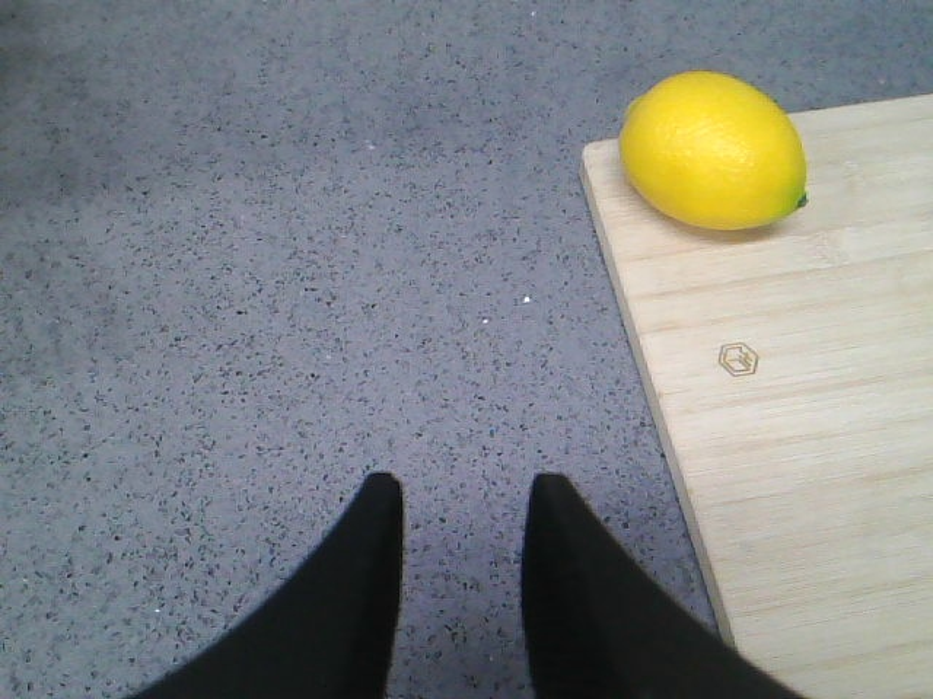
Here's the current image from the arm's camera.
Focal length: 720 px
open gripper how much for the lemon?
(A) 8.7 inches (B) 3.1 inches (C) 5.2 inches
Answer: B
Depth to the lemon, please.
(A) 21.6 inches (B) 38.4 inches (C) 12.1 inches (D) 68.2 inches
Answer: C
